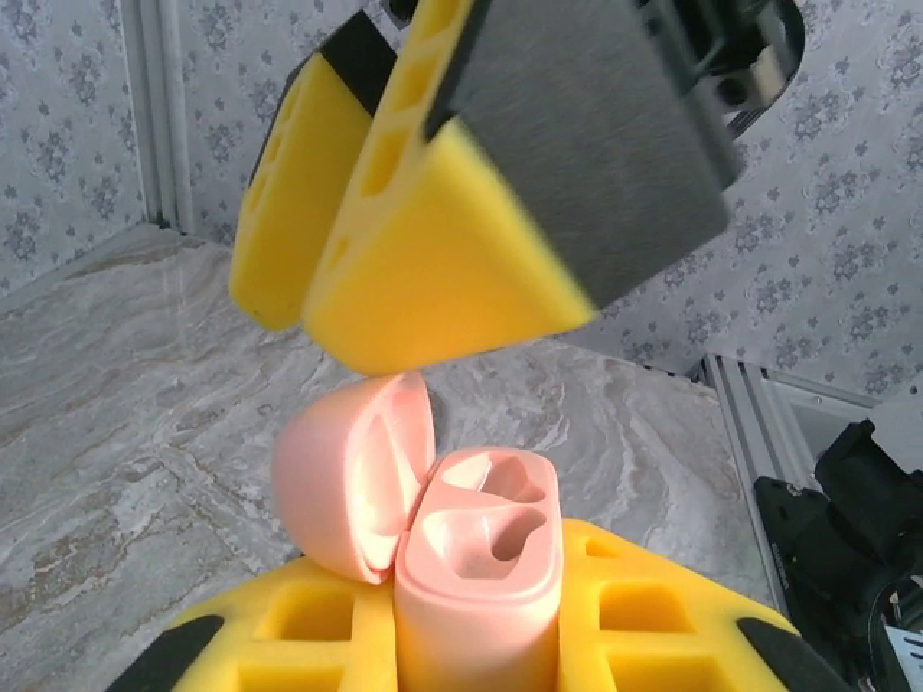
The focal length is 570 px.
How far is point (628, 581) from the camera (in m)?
0.070
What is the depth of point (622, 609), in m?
0.070
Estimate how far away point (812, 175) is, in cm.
59.2
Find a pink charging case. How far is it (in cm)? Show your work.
Pixel: (466, 529)
Edge pixels: (289, 531), (561, 531)
Size in pixels = 561 − 289 = 272 px
Actual size ≈ 3.4 cm
Distance from the camera = focal length × actual size / size in pixels = 570 × 3.4 / 272 = 7.1 cm
